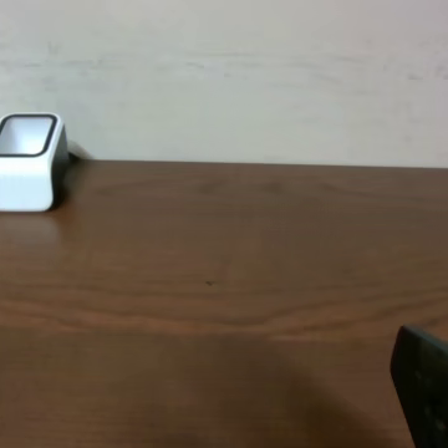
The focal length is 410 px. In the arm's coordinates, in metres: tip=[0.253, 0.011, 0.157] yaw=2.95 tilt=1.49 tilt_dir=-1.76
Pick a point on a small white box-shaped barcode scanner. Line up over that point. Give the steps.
Small white box-shaped barcode scanner: at (23, 162)
Spot straight below the gripper: below the picture
Gap right in the picture: about -0.185 m
Gap up in the picture: about 0.369 m
Picture right, in the arm's axes = (cos(yaw), sin(yaw)) = (cos(2.95), sin(2.95)) = (-0.982, 0.190)
Picture up, in the arm's axes = (-sin(yaw), cos(yaw)) = (-0.190, -0.982)
Move = gap right * picture right + gap up * picture up = -0.185 * (-0.982, 0.190) + 0.369 * (-0.190, -0.982) = (0.112, -0.398) m
Target = tip + move = (0.253, 0.011) + (0.112, -0.398) = (0.365, -0.387) m
Distance to move = sqrt(0.112^2 + (-0.398)^2) = 0.413 m
Lined up to begin with (within 0.02 m)? 0.413 >= 0.02, so no
